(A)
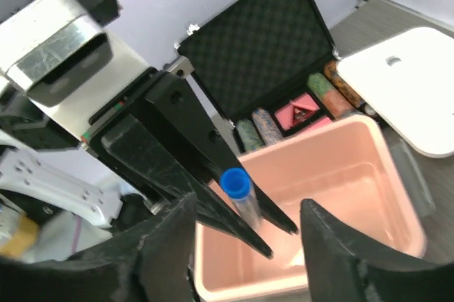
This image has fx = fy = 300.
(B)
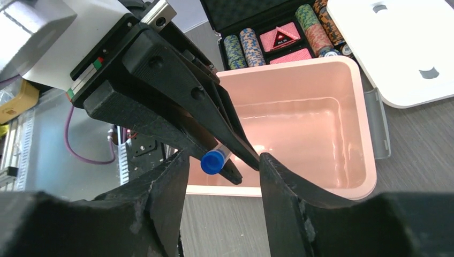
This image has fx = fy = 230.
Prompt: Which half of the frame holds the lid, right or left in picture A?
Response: right

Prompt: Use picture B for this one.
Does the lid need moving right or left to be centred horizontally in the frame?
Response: left

